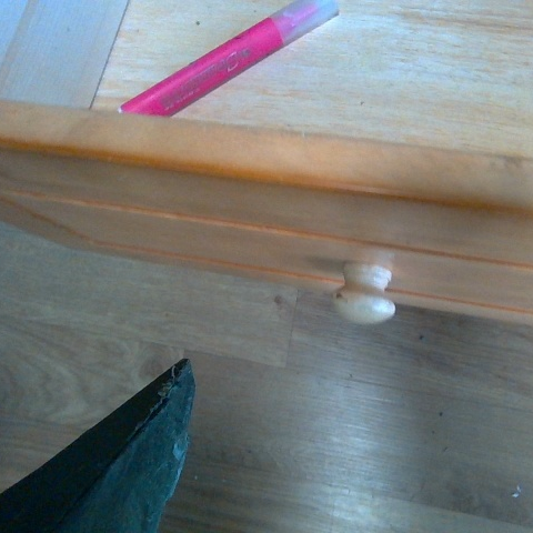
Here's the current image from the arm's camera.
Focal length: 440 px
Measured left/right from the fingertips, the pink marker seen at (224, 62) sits 6.4cm to the left.
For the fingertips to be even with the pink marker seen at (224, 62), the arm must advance 18.1cm.
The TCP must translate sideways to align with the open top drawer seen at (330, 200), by 0.8cm to the left.
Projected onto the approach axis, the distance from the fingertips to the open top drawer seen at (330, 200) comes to 3.0cm.
